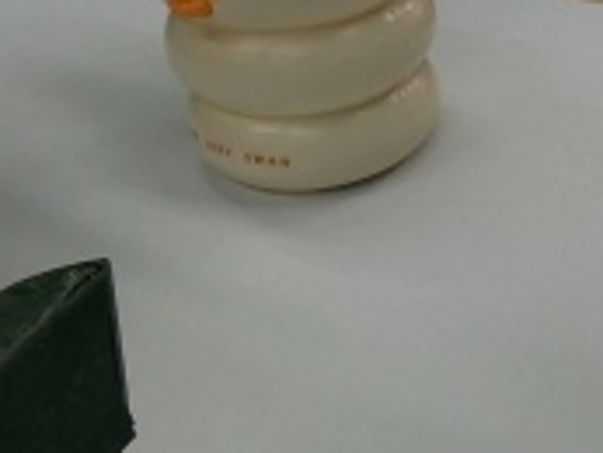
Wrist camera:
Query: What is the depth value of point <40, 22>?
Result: 48 centimeters
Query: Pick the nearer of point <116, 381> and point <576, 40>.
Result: Point <116, 381>
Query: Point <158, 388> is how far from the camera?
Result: 23 centimeters
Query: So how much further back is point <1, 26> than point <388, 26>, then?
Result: 22 centimeters
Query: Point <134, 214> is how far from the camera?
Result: 30 centimeters
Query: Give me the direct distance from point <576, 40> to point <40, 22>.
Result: 32 centimeters
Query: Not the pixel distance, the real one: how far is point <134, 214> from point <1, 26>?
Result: 25 centimeters
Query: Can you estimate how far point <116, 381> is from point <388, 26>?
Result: 20 centimeters
